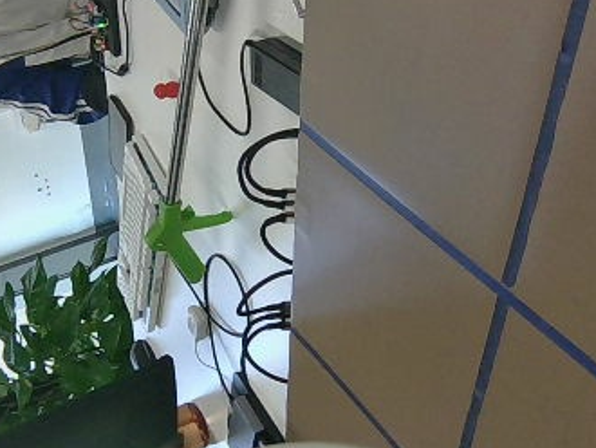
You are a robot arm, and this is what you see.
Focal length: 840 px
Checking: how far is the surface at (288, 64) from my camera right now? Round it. around 79 centimeters
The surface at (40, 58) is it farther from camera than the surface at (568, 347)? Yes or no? yes
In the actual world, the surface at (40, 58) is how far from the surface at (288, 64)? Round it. around 93 centimeters
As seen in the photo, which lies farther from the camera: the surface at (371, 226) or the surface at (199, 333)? the surface at (199, 333)
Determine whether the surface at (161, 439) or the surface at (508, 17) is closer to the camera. the surface at (508, 17)
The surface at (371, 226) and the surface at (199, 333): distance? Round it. around 71 centimeters
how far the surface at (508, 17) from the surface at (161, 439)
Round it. around 82 centimeters
